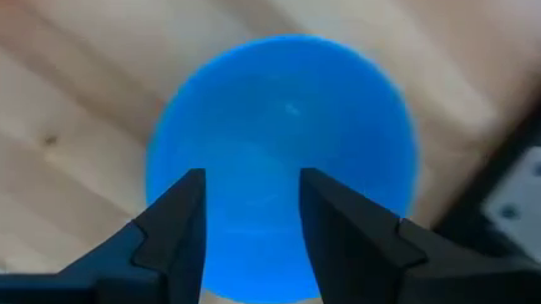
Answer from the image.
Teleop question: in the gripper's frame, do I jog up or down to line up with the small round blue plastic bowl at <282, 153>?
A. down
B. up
A. down

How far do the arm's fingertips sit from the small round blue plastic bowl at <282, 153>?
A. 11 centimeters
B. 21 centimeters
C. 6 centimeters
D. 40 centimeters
A. 11 centimeters

